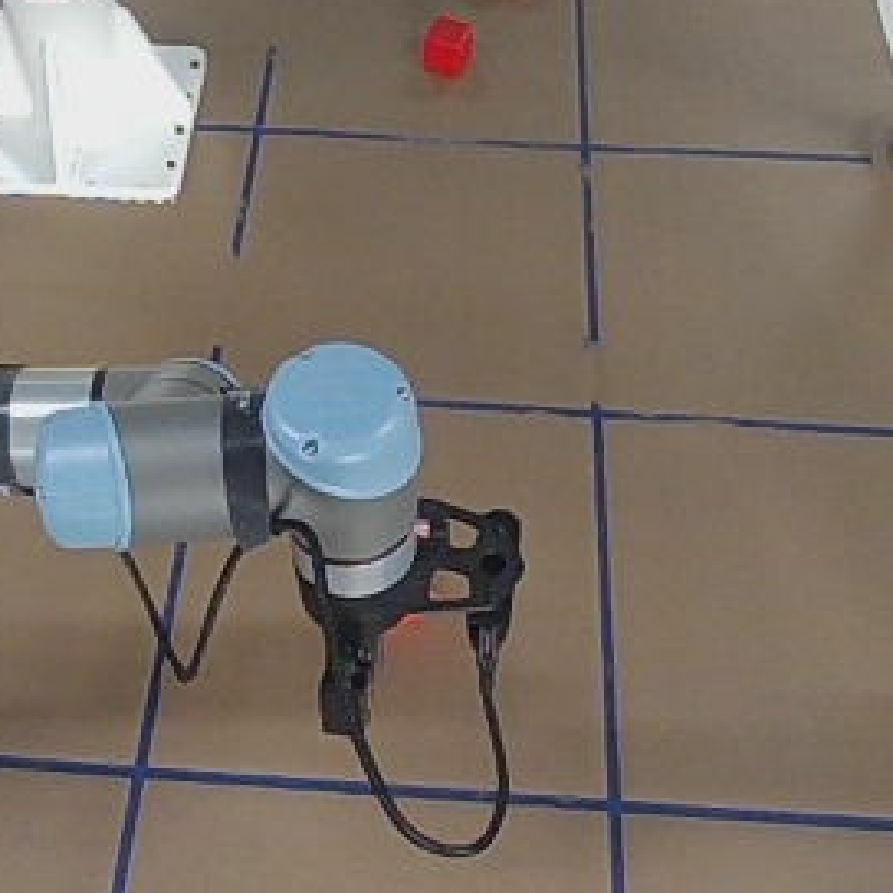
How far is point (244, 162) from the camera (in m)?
1.450
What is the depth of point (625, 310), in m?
1.318
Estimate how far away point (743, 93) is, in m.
1.530
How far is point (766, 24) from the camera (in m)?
1.611
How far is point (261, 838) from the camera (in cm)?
99.0
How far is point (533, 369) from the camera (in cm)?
127.2
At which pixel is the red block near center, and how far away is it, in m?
(448, 44), 1.518 m
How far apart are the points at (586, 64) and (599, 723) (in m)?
0.890
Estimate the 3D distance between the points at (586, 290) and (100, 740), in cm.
70.0
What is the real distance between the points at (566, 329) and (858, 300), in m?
0.327
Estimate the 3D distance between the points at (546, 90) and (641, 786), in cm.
89.0
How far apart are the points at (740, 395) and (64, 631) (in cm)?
71.3
